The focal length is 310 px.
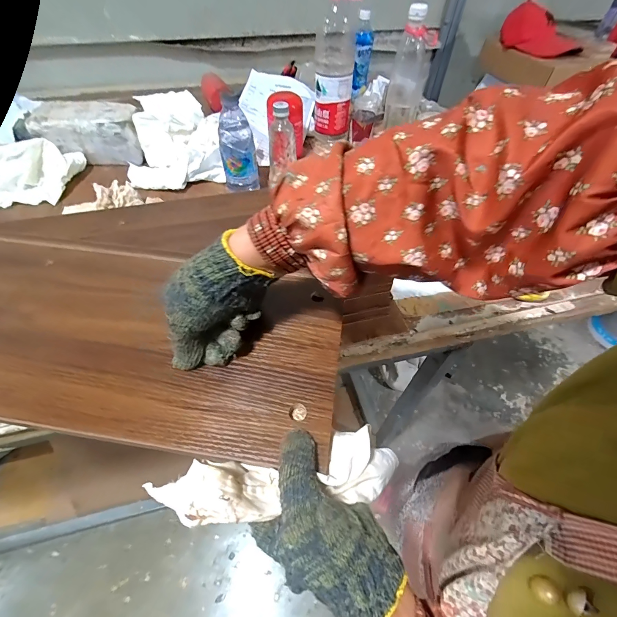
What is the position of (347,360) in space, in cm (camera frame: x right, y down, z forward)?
(5.8, 7.7, 46.0)

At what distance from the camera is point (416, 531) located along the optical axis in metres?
0.421

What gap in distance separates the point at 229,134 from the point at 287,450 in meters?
0.566

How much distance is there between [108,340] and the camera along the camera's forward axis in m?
0.293

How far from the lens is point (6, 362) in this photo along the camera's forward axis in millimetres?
279

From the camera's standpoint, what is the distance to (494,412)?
1.233 meters

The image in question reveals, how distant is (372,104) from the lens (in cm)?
86.1

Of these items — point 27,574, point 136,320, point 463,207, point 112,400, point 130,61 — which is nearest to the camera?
point 463,207

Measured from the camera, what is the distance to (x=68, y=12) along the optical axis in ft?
3.160

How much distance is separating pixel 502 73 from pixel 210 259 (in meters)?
1.359

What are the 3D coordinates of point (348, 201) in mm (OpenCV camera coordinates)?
(26, -71, 203)

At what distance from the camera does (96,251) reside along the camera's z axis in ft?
1.209

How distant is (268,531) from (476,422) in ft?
4.166

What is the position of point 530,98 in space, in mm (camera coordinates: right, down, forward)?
(122, -116, 170)

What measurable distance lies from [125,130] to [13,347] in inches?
23.79

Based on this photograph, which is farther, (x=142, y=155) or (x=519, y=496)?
(x=142, y=155)

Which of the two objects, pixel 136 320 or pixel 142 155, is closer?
pixel 136 320

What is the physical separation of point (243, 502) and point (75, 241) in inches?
14.60

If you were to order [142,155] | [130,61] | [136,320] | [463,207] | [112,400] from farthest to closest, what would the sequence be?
[130,61], [142,155], [136,320], [112,400], [463,207]

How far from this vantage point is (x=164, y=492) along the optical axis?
0.683ft

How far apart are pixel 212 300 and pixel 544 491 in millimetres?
244

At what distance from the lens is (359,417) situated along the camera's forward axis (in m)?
1.238
